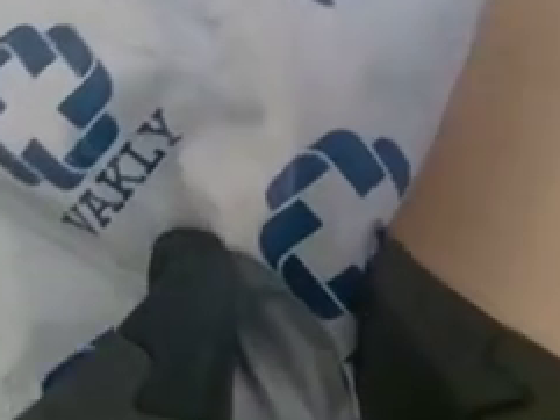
### Depth order question: does the packet at (133,80) come after the spot at (521,404) going away from the camera?
Yes.

### Find the distance between the spot at (558,242) and the camera.
0.13 metres.

### If I'm looking through this camera, how far away is the spot at (152,54)?
0.10 metres.

### 0.04 metres — is the spot at (263,151) closer than that to the camera?
No.

### Need depth of the spot at (191,277) from the camera.
0.09 metres.

### What's the length of the vector from the spot at (558,242) to the packet at (133,80)?
0.08 metres.

### Guess how far the spot at (414,298) is from the lens.
0.08 metres.

